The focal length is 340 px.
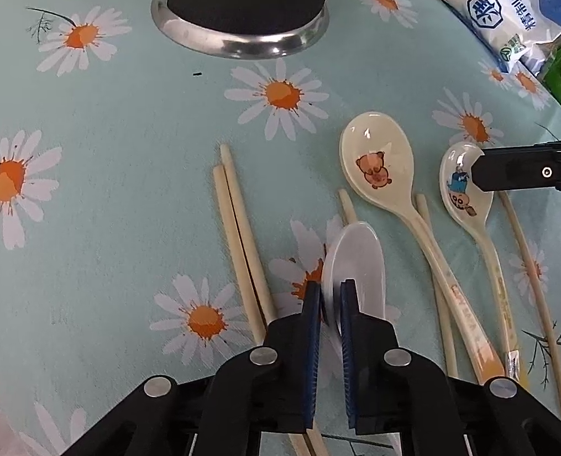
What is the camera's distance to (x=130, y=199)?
0.445 ft

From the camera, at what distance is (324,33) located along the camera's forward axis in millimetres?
196

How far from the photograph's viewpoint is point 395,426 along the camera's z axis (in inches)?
2.60

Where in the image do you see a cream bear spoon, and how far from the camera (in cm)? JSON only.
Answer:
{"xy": [378, 166], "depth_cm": 16.4}

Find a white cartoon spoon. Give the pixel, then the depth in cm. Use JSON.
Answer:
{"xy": [464, 190], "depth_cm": 17.1}

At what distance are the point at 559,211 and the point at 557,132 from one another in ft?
0.319

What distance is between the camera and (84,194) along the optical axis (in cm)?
13.2

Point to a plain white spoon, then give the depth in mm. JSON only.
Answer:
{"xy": [356, 262], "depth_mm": 128}

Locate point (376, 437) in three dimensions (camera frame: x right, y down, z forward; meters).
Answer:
(0.037, 0.090, 0.121)

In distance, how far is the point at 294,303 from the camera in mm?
136

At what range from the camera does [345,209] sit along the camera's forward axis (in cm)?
15.4

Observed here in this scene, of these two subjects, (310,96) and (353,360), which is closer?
(353,360)

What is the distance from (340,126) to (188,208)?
0.290ft

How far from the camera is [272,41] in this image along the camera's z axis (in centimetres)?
17.4

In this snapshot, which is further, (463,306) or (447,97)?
(447,97)

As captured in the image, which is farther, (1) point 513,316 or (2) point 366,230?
(1) point 513,316

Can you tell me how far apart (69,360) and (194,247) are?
72mm

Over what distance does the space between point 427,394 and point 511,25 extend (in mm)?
333

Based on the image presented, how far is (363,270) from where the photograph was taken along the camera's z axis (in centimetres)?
13.1

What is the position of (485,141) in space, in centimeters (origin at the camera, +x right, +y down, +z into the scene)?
(13.7, -5.8, 19.6)
